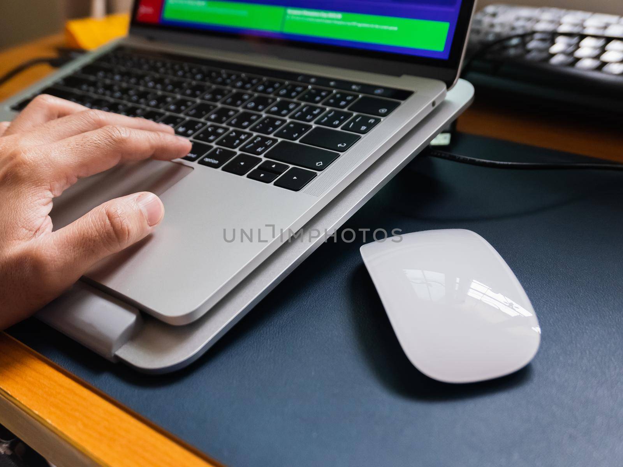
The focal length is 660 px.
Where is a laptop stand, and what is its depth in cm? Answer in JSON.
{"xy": [199, 335], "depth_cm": 29.7}
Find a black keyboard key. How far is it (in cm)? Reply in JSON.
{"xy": [301, 155], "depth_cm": 36.0}
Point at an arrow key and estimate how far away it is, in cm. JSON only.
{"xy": [294, 179], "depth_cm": 34.3}
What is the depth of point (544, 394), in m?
0.28
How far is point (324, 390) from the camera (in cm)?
29.1
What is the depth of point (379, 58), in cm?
42.8
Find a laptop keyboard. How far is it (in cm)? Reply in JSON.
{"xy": [236, 109], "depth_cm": 42.4}
